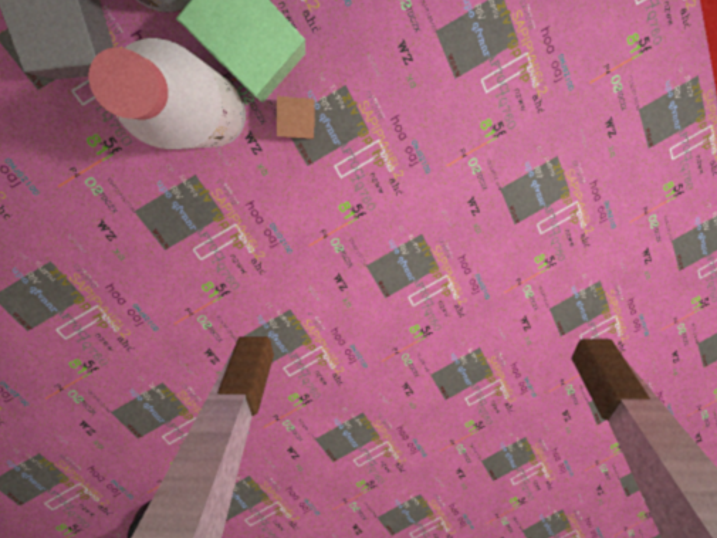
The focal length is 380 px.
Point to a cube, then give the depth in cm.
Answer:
[296, 117], 31.6 cm

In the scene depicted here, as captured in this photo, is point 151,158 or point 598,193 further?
point 598,193

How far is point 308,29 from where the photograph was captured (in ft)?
1.065

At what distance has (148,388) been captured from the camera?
41.0cm

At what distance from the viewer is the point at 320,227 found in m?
0.378

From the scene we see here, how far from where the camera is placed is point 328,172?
0.363 metres

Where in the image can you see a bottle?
(173, 97)

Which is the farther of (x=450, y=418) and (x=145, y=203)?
(x=450, y=418)

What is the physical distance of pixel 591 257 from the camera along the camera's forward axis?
0.425 m

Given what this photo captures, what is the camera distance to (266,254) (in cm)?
38.0

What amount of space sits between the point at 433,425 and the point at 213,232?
0.340 m

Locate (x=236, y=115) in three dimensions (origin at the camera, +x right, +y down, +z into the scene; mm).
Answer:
(-94, -118, 298)

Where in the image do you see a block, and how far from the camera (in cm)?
[243, 30], 27.6 cm

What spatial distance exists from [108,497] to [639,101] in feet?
2.346

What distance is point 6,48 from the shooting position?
0.305m

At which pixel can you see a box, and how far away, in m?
(46, 2), 0.268 m

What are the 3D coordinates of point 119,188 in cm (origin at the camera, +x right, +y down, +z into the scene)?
(-21.3, -7.2, 34.6)

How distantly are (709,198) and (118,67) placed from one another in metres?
0.555

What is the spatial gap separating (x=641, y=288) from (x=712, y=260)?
91mm

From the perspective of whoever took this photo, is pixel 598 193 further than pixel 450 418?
No

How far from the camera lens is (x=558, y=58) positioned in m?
0.355
